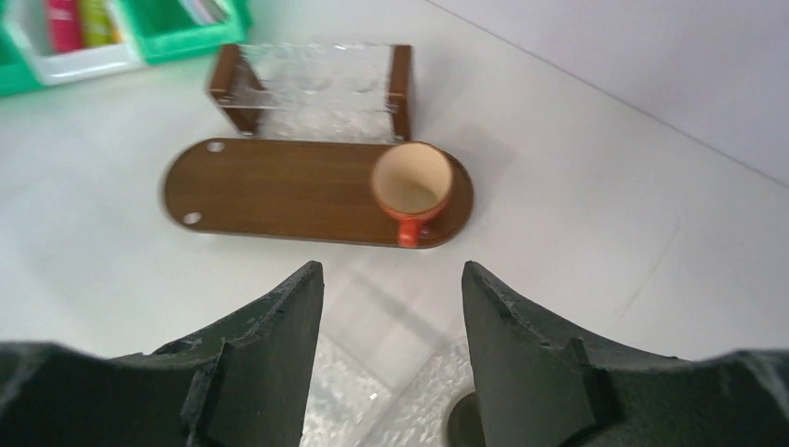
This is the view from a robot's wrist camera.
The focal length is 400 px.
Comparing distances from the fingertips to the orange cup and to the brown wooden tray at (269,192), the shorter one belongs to the orange cup.
